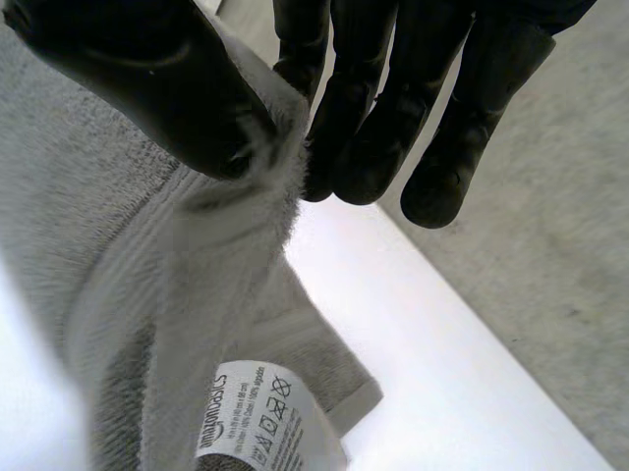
the depth at the spot at pixel [434, 278]?
Answer: Approx. 619 millimetres.
Estimate how far from the lens the spot at pixel [584, 127] is.
Answer: Approx. 515 millimetres.
If I'm looking through this camera, how far away is the spot at pixel [605, 373]?
Answer: Approx. 511 millimetres.
Distance of the spot at pixel [446, 331] from the lens?
Answer: Approx. 511 millimetres.
Compute the depth of the spot at pixel [554, 147] in camera coordinates.
Answer: Approx. 536 millimetres.
Is the spot at pixel [502, 388] more distant from the camera than 900 millimetres?
Answer: Nope.
